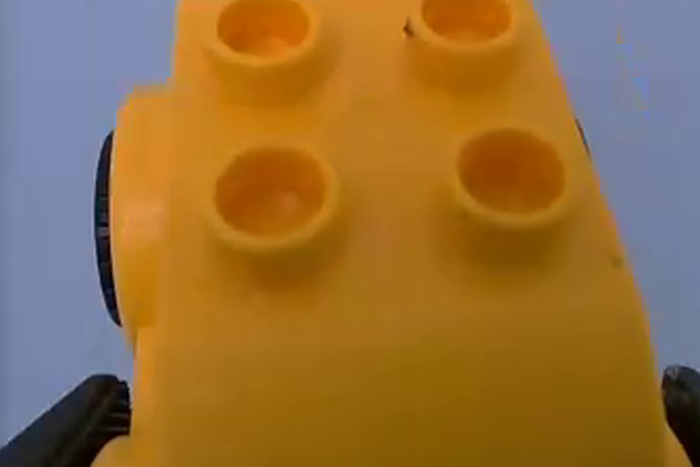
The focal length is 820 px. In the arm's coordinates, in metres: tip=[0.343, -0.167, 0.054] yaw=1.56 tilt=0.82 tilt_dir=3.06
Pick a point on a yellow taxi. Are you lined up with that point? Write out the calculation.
Yellow taxi: at (407, 382)
Spot straight below the gripper: (391, 419)
Offset right in the picture ≈ -0.002 m
Offset up in the picture ≈ 0.002 m
Picture right, in the arm's axes = (cos(yaw), sin(yaw)) = (cos(1.56), sin(1.56)) = (0.011, 1.000)
Picture up, in the arm's axes = (-sin(yaw), cos(yaw)) = (-1.000, 0.011)
Move = offset right × picture right + offset up × picture up = -0.002 × (0.011, 1.000) + 0.002 × (-1.000, 0.011) = (-0.002, -0.002) m
Goal = tip + move = (0.343, -0.167) + (-0.002, -0.002) = (0.341, -0.169) m
Length of the move = √((-0.002)² + (-0.002)²) = 0.003 m
Lined up (within 0.02 m)? 0.003 < 0.02, so yes
